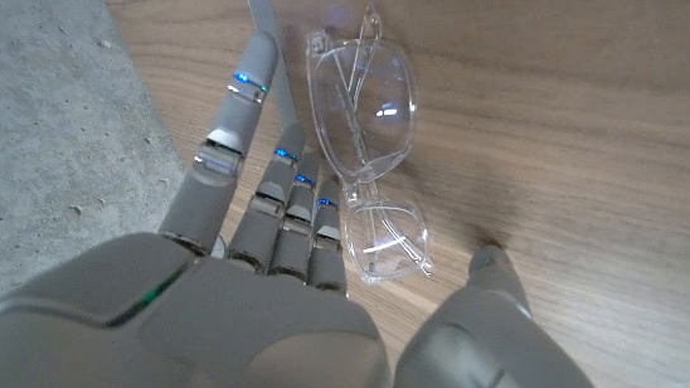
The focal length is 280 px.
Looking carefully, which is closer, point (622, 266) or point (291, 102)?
point (622, 266)

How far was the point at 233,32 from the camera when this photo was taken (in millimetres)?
185

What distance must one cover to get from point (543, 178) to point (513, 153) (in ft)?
0.050

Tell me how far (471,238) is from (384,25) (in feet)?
0.355

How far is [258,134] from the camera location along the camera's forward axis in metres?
0.225

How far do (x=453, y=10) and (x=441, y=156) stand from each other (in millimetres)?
57

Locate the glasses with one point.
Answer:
[369,155]

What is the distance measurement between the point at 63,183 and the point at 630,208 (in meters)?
0.417

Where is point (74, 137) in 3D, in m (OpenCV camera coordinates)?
(-0.264, -0.050, 0.269)

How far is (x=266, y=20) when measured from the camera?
6.48 inches

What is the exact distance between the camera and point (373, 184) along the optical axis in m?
0.175

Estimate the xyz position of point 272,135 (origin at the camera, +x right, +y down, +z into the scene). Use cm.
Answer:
(-5.5, -4.1, 21.4)

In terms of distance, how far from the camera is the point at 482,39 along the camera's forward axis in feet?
0.359

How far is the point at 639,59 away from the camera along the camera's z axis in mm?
89

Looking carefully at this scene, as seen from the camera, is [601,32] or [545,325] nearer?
[601,32]

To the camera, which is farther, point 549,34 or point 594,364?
point 594,364

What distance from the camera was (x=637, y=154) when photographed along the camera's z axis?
0.099 metres

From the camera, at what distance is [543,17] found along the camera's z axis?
9.7 centimetres
